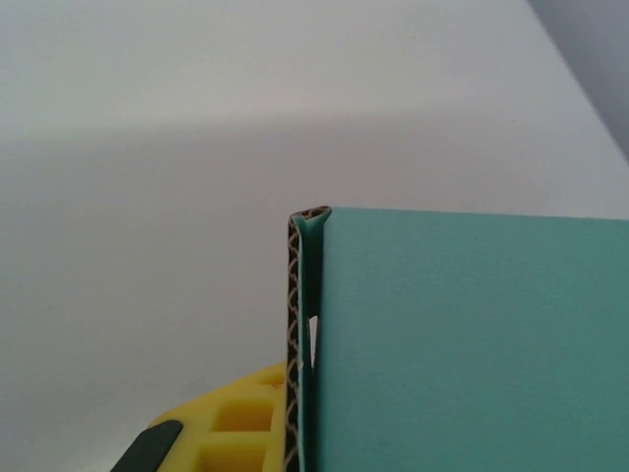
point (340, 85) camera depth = 10.5 in
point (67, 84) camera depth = 6.7 in
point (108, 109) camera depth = 6.9 in
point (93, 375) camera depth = 5.4 in
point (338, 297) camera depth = 2.7 in
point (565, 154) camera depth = 16.3 in
